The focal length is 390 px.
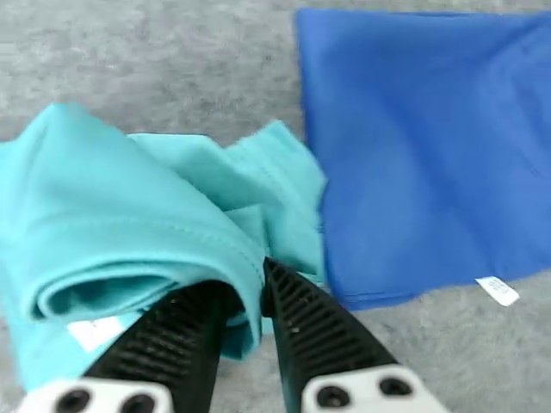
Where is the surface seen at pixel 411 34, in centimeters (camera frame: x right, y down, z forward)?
(8.5, -9.7, 22.9)

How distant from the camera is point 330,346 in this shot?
0.09 m

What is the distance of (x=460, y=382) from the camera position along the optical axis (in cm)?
26.2

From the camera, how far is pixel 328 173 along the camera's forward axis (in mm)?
221

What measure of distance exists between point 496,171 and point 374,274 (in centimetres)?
10.7

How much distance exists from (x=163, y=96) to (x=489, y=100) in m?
0.20

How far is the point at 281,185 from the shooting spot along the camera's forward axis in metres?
0.20

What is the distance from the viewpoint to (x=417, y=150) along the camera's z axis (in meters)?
0.23

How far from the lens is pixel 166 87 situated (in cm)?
22.1

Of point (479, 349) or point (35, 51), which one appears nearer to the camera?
point (35, 51)

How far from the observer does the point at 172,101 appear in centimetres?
22.2

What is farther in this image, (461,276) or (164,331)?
(461,276)

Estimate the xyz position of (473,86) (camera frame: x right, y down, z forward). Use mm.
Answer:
(130, -72, 245)

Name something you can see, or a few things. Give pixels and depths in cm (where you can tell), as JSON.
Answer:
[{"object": "teal shirt", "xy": [130, 216]}, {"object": "blue shirt", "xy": [430, 146], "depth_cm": 23.9}]

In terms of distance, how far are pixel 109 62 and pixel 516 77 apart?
247 millimetres

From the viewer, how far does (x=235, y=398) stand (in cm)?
23.8

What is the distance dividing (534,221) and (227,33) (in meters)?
0.23
